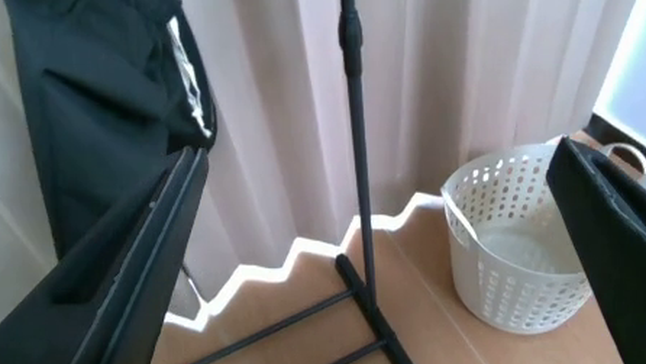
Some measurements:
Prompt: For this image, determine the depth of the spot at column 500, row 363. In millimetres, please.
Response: 1112

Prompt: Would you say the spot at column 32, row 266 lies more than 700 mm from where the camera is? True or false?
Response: True.

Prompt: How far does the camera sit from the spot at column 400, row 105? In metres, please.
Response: 1.088

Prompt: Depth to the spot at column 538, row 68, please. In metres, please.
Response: 1.174

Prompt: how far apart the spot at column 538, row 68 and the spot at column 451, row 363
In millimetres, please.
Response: 764

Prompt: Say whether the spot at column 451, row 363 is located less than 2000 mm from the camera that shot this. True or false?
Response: True.

